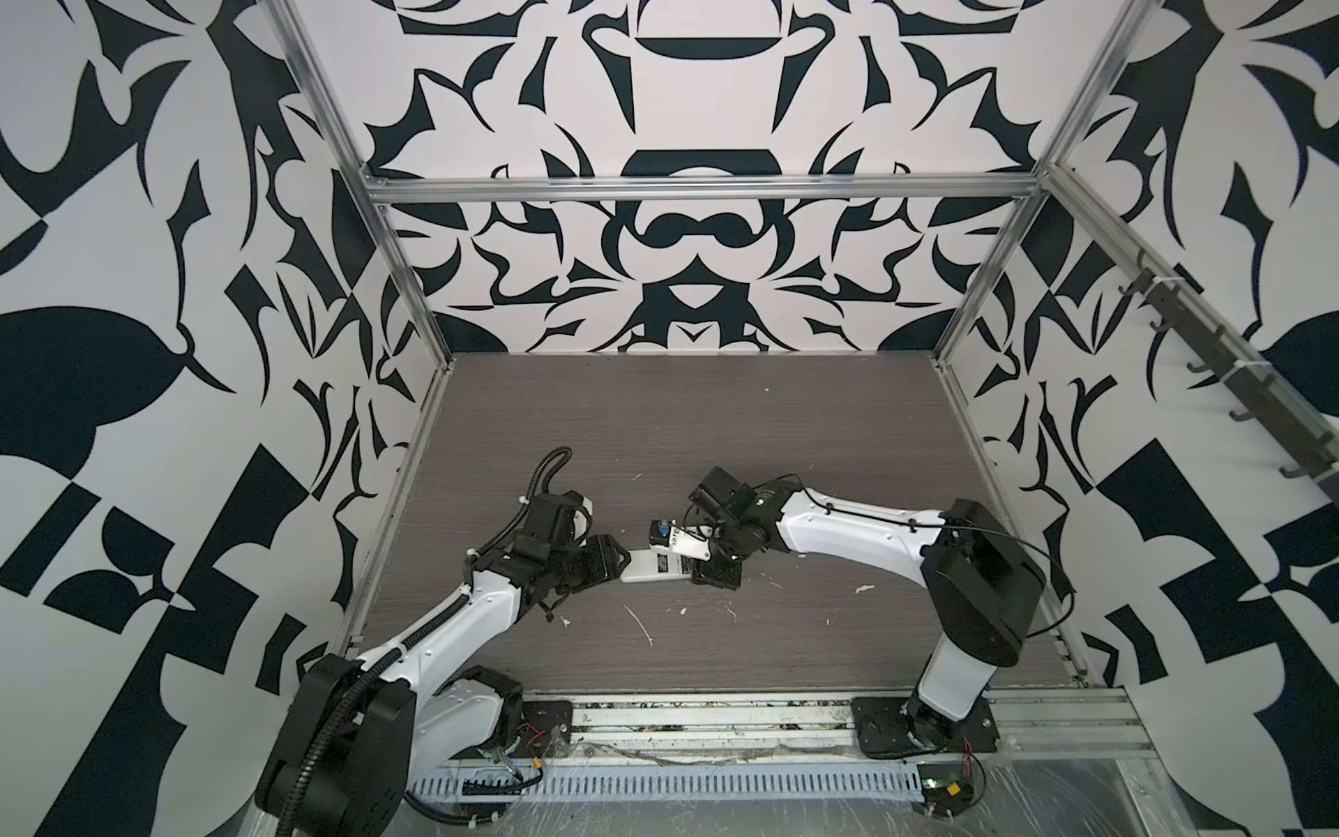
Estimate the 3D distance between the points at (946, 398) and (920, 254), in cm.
33.0
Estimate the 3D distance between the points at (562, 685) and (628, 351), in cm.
73.5
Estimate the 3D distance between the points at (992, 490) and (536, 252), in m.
1.03
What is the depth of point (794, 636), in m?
0.84
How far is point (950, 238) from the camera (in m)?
1.05
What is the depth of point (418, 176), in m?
0.94
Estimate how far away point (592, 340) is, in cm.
124.6
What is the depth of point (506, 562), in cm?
63.4
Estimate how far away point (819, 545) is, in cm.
60.0
